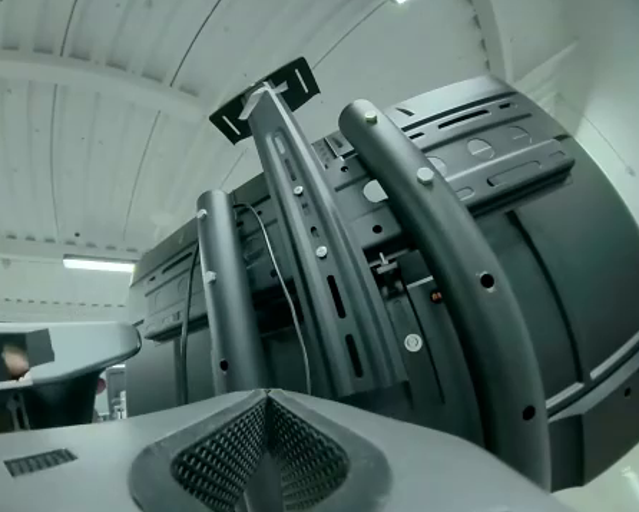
Which has more distance from the camera: point (333, 311) or point (101, 326)?
[1] point (333, 311) [2] point (101, 326)
-> 1
Can you see whether point (419, 161) or point (284, 106) is farther from the camera?
[1] point (284, 106) [2] point (419, 161)
-> 1
Is the distance from the camera to point (242, 201) smaller than the distance from the camera to point (278, 108)?
[1] Yes [2] No
-> 2
